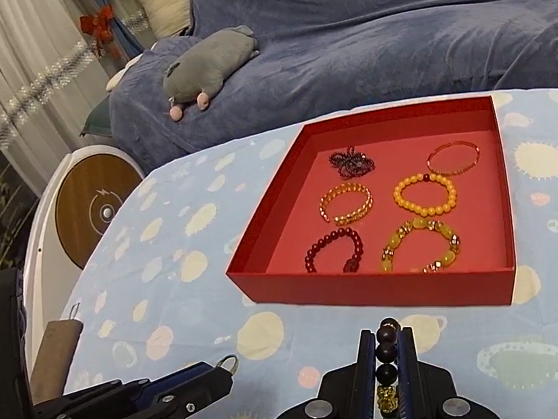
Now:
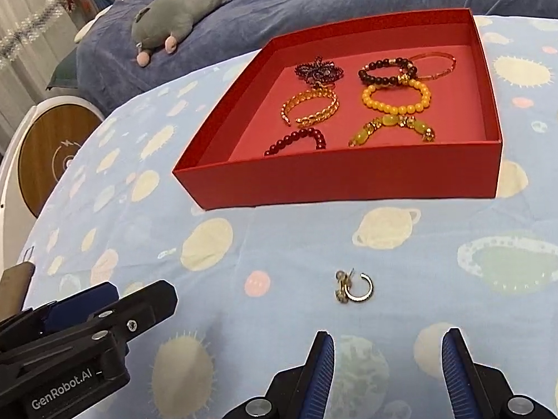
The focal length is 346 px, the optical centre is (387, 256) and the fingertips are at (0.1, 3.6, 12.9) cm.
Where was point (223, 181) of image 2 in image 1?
[272, 283]
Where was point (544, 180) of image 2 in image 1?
[555, 285]
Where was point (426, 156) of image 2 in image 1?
[451, 280]
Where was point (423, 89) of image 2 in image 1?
[449, 187]
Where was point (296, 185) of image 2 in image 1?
[338, 293]
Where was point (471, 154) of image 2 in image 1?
[489, 278]
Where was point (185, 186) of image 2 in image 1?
[236, 283]
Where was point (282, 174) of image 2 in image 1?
[326, 285]
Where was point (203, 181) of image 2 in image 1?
[252, 280]
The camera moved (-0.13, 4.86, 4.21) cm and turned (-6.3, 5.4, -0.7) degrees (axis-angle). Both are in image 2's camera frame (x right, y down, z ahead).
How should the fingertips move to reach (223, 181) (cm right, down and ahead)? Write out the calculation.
Match in image 1: (272, 283)
Lens distortion: too large to triangulate
Depth by eye ≈ 23.2 cm
Right of the camera ≈ -12.1 cm
Down from the camera ≈ -5.6 cm
Offset = (right, down, depth) − fingertips = (-12.1, -5.6, 23.2) − (0.1, 3.6, 12.9) = (-12.2, -9.2, 10.3) cm
Between the fingers? no
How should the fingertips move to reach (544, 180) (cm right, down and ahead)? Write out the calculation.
Match in image 1: (555, 285)
Lens distortion: too large to triangulate
Depth by eye ≈ 22.1 cm
Right of the camera ≈ 11.1 cm
Down from the camera ≈ -5.3 cm
Offset = (right, down, depth) − fingertips = (11.1, -5.3, 22.1) − (0.1, 3.6, 12.9) = (11.0, -8.9, 9.2) cm
Between the fingers? no
